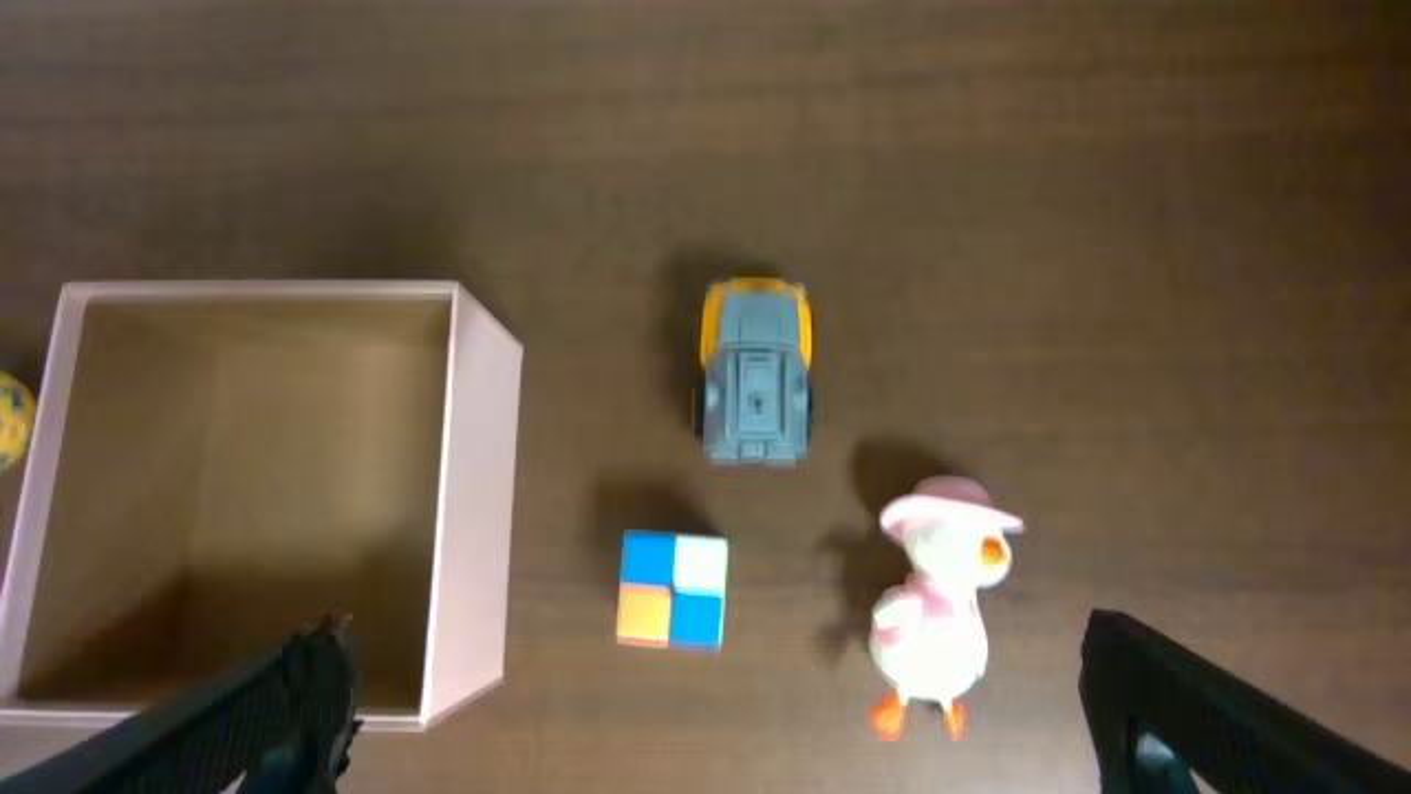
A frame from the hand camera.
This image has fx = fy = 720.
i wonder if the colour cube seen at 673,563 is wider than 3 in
no
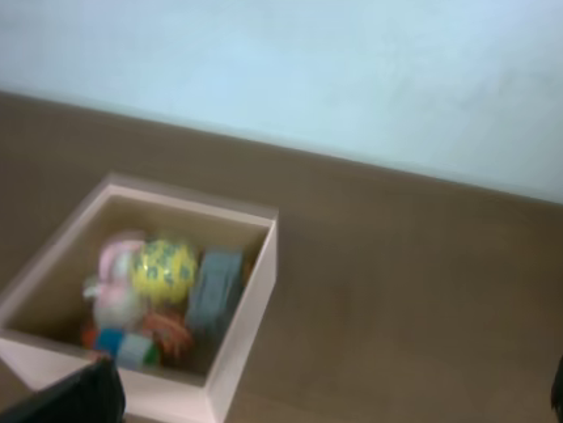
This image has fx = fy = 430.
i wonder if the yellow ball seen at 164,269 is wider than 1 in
yes
